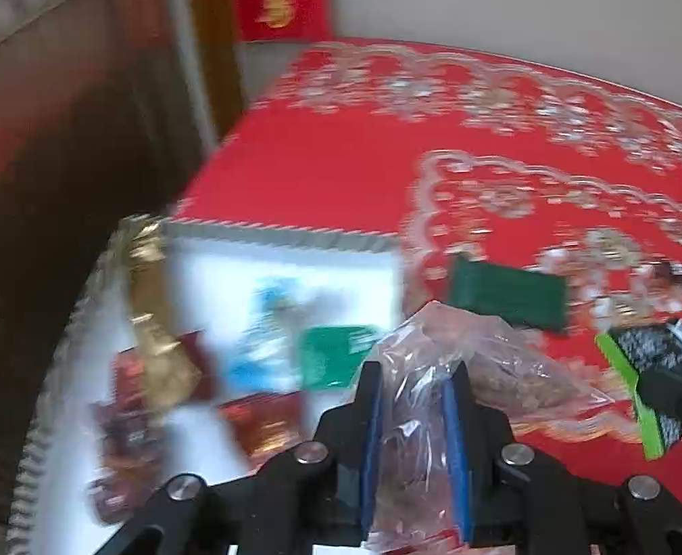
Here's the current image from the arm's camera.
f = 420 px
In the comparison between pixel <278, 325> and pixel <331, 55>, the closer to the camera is pixel <278, 325>.
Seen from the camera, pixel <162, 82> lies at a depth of 57.3 cm.
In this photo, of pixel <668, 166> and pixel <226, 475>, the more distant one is pixel <668, 166>.
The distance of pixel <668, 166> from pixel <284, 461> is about 55.1 cm.
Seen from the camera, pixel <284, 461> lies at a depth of 7.8 cm.
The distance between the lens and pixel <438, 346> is 12.7 cm.
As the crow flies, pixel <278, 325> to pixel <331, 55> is 47.0 cm.
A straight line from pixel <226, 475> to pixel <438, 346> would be 16.5 cm long.
